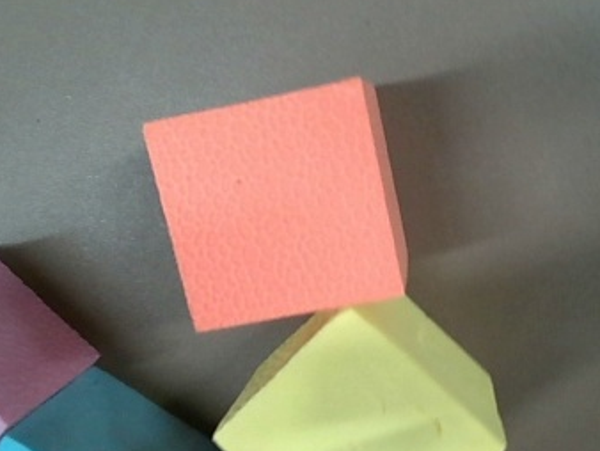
Input: Is the spot at pixel column 501, row 210 farther from the camera than the spot at pixel column 279, row 270, or is it the other way around?
Output: spot at pixel column 501, row 210
Input: Tell which is farther away: the spot at pixel column 570, row 233 or the spot at pixel column 370, row 261.
Output: spot at pixel column 570, row 233
Input: What's the distance to the spot at pixel column 556, row 389 from the camera position? I need it in centimetres. A rough figure will do. Digits only.
Output: 24
Input: So how far away from us is the spot at pixel column 508, row 437 in this picture? I need it in centimetres. A rough figure will do. Digits only.
Output: 25
Input: How far does the spot at pixel column 453, row 43 lie from the point of view of this shot? I need it in centimetres. A rough figure will do. Digits only.
Output: 23
Input: Measure the straight-line distance from the spot at pixel column 453, row 43 to the spot at pixel column 370, row 261. I need it in centimetres. A rough figure will do. Digits only.
Output: 9
Input: So how far is the spot at pixel column 508, row 437 from the spot at pixel column 501, row 210? I need it in centimetres. A rough figure will do. Digits only.
Output: 9
